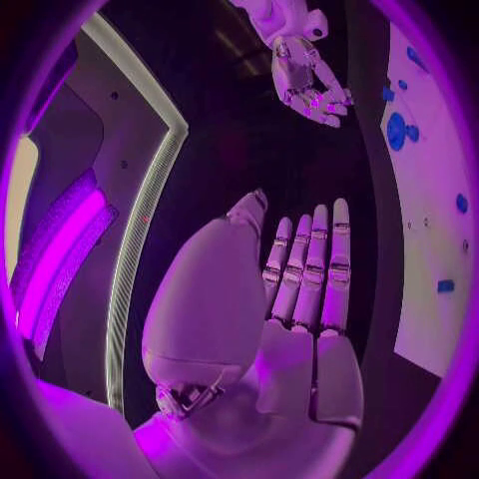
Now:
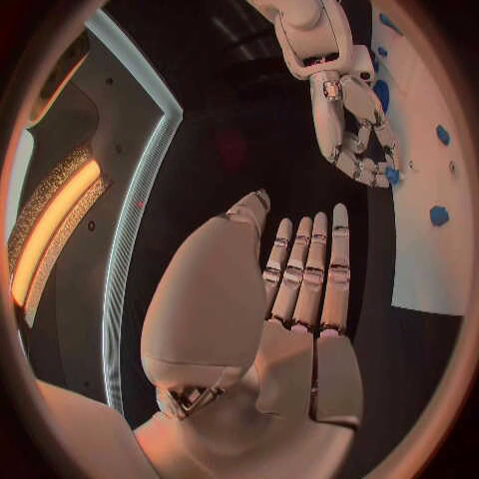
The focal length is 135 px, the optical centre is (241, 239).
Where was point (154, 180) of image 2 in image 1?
[160, 194]
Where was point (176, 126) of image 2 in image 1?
[182, 140]
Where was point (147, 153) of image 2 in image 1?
[153, 167]
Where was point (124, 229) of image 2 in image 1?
[130, 242]
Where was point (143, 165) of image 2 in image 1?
[149, 179]
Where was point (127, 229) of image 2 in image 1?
[133, 242]
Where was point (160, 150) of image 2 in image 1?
[166, 164]
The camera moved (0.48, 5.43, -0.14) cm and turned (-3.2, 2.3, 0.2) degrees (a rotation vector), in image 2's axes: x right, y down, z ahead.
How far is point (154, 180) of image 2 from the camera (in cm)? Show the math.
Same point in image 1: (160, 194)
Lens distortion: too large to triangulate
Depth by eye ~ 125.1 cm
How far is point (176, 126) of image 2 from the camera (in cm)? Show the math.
Same point in image 1: (182, 140)
Lens distortion: too large to triangulate
Depth by eye ~ 138.9 cm
